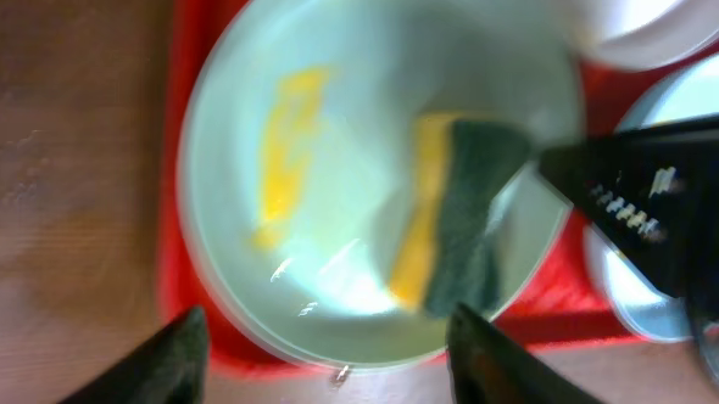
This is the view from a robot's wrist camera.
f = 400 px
To point the jaws dead-on at the sponge seen at x=473, y=152, how much should they move horizontally and vertically in the gripper's frame? Use centimetres. Answer in a sentence.
It needs 6.1 cm right and 1.2 cm up.
Project the fingertip-to-tray seen at x=557, y=316 vector onto the approach axis: how long is it? Use centimetres. Tell me briefly.
Roughly 11.7 cm ahead of the tips.
L/R offset to the tray seen at x=557, y=316 from the tips? Use centimetres. Tell me briefly.
Roughly 14.5 cm right for the tray seen at x=557, y=316.
How far is the sponge seen at x=473, y=152 beyond where the jaws currently end, along the gripper axis? Use centimetres. Tell me briefly.
The sponge seen at x=473, y=152: 8.5 cm.
